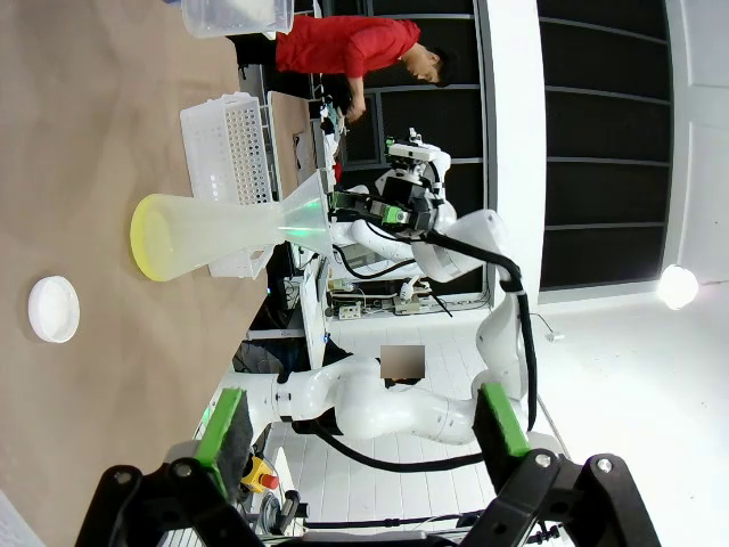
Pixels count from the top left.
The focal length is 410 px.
- the point at (605, 443) camera depth: 2.84 m
- the point at (688, 114)/the point at (199, 88) farther from lens: the point at (688, 114)
- the point at (146, 440) camera range: 0.39 m
- 3D distance between the point at (605, 443) and the point at (420, 512): 1.67 m
- distance from camera to the point at (420, 512): 2.55 m
- camera range to the point at (678, 60): 3.52 m
- camera-to-point at (304, 277) distance: 2.03 m
